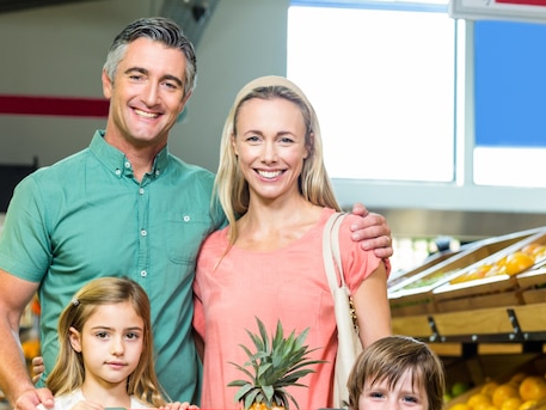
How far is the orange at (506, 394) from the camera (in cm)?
443.8
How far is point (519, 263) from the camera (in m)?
3.99
